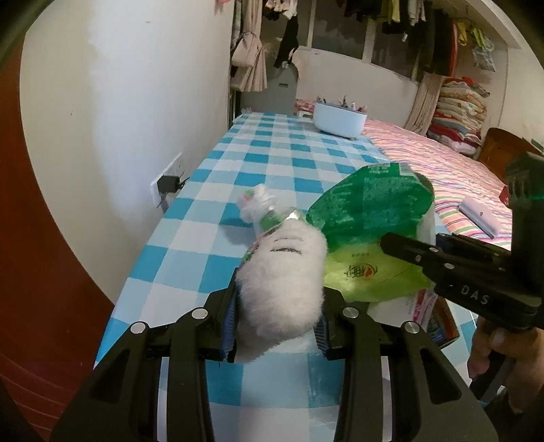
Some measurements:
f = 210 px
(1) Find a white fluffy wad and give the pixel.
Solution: (282, 272)
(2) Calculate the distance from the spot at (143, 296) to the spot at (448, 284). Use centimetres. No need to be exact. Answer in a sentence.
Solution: The spot at (143, 296) and the spot at (448, 284) are 26 centimetres apart.
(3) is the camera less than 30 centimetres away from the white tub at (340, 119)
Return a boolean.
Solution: False
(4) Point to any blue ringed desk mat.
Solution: I don't see the blue ringed desk mat anywhere in the frame.
